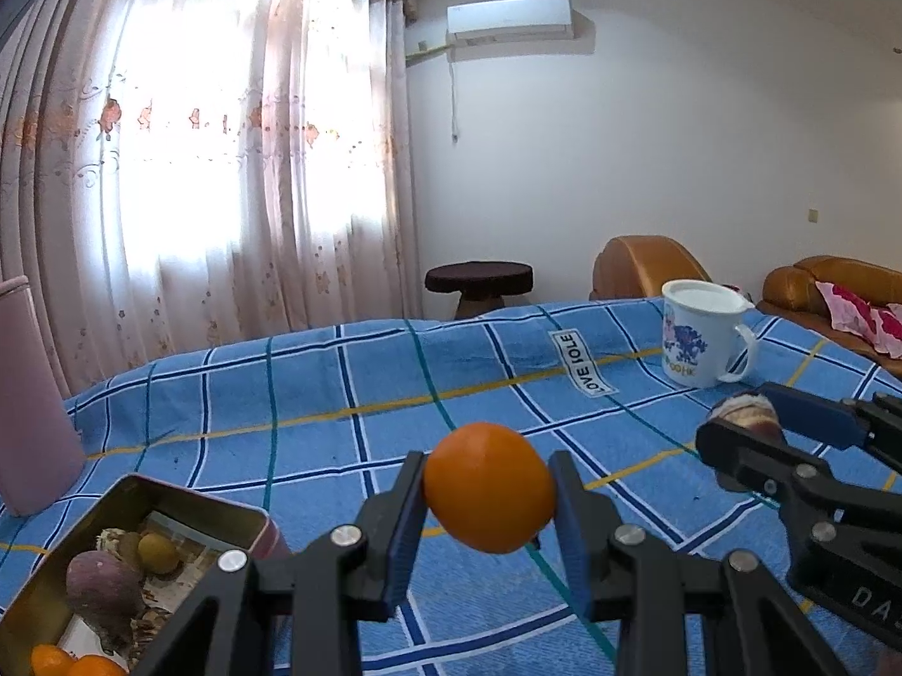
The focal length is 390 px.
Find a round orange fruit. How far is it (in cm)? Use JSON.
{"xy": [490, 489], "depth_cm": 9.6}
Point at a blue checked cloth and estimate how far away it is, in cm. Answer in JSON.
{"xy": [307, 423], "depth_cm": 32.1}
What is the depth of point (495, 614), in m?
0.16
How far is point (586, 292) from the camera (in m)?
2.45
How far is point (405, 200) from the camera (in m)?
2.19
